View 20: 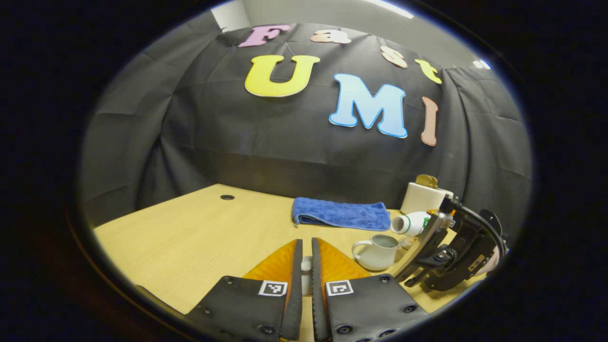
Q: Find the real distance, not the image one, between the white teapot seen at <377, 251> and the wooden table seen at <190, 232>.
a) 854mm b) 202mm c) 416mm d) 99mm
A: c
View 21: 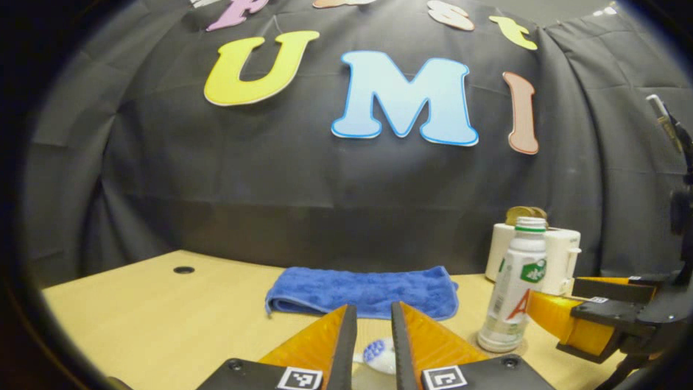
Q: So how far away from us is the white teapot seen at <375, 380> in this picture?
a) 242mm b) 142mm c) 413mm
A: b
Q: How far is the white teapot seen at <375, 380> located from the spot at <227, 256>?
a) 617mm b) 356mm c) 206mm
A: a
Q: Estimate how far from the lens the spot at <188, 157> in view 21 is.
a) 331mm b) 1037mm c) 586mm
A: c
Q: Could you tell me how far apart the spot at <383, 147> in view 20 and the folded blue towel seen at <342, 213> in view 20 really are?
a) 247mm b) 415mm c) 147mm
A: b
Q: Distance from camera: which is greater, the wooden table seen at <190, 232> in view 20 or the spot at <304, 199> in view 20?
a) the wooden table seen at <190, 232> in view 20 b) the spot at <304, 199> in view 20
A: b
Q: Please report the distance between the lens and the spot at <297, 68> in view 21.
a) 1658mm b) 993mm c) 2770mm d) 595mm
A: d
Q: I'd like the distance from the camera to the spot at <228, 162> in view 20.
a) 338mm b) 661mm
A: b
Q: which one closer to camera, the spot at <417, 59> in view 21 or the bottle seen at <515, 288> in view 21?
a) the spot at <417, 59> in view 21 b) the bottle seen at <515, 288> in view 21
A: b
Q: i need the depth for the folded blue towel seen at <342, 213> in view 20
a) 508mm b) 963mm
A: a
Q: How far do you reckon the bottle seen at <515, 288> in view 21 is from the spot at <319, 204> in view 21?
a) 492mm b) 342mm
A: a
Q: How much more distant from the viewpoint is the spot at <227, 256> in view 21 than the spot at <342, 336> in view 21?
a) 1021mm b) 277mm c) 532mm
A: c
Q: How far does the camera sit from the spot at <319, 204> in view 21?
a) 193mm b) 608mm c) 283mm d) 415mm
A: b
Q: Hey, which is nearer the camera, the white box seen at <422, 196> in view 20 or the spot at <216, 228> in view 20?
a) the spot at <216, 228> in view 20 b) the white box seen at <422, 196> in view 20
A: a
